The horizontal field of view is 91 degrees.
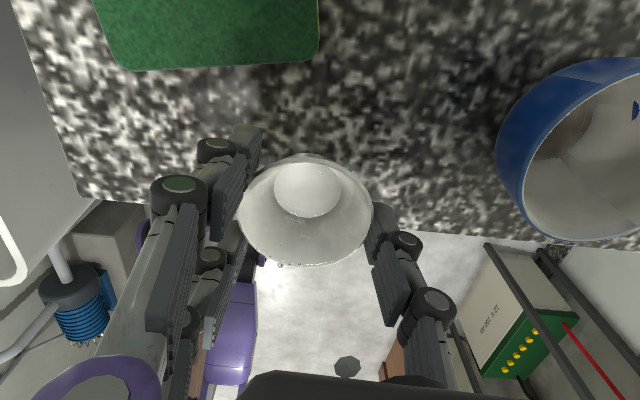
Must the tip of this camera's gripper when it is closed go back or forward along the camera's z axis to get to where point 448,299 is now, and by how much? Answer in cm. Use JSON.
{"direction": "back", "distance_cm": 4.2}

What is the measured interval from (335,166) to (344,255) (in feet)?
0.177

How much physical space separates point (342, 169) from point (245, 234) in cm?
6.1

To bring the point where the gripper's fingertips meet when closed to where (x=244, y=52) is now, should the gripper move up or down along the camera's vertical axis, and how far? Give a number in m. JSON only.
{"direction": "up", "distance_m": 0.079}

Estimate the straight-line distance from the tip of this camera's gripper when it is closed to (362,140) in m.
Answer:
0.075

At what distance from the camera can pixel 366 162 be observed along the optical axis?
207mm

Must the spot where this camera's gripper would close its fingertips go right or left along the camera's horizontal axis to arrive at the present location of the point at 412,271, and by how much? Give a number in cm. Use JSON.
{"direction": "right", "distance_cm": 4.1}

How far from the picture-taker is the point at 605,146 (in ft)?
0.590

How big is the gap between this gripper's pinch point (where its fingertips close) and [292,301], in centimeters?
151.6

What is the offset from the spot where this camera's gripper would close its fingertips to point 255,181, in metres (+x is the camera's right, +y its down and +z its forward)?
(-0.025, -0.021, -0.008)

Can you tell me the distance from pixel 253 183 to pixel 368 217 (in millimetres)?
58

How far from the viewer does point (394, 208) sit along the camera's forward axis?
227 mm

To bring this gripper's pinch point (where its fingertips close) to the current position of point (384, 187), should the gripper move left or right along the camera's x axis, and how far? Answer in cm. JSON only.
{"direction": "right", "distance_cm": 4.9}

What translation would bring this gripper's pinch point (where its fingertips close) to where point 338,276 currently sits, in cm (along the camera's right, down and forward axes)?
(9.2, 34.6, 132.8)

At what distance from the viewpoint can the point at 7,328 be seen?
3.281ft

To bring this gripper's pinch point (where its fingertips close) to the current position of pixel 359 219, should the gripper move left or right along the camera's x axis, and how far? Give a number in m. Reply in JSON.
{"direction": "right", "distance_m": 0.026}

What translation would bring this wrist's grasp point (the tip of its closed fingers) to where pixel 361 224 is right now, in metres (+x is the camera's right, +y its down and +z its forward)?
(0.026, 0.000, 0.009)

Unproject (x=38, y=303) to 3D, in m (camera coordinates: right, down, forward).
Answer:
(-0.992, 0.365, 1.113)

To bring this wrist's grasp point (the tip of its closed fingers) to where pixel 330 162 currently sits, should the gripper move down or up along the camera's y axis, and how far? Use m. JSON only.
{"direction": "up", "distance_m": 0.029}

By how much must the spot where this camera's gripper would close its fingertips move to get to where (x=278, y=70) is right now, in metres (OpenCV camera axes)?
(-0.018, -0.085, 0.023)
